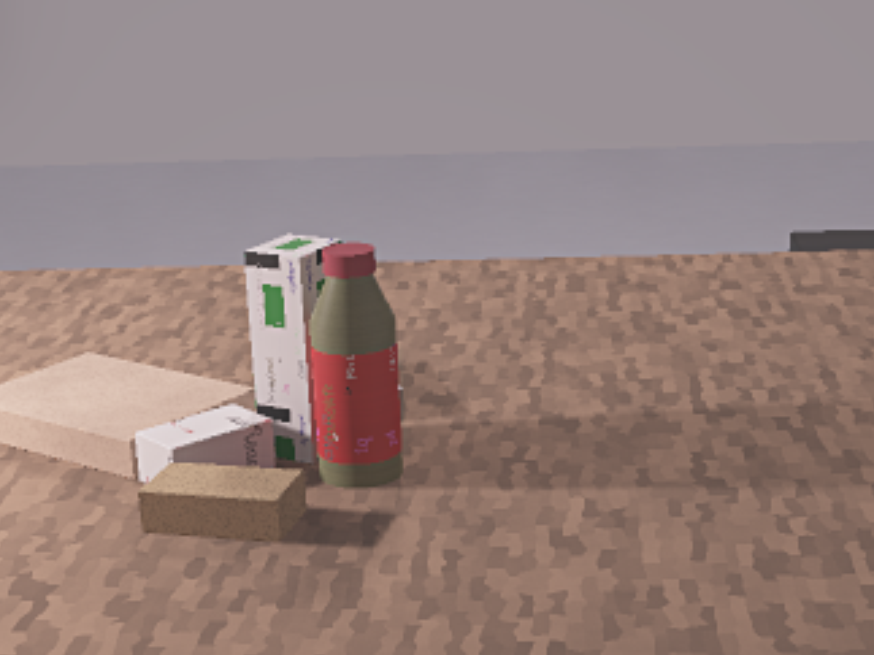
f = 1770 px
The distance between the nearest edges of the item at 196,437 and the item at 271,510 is 0.2 inches.
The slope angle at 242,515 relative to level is 90°.
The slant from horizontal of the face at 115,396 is 0°.
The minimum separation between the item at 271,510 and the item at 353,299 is 1.5 inches.
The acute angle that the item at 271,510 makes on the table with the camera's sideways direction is 15°.
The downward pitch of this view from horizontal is 17°.
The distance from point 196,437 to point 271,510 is 4.0 inches.
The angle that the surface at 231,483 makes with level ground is 1°.
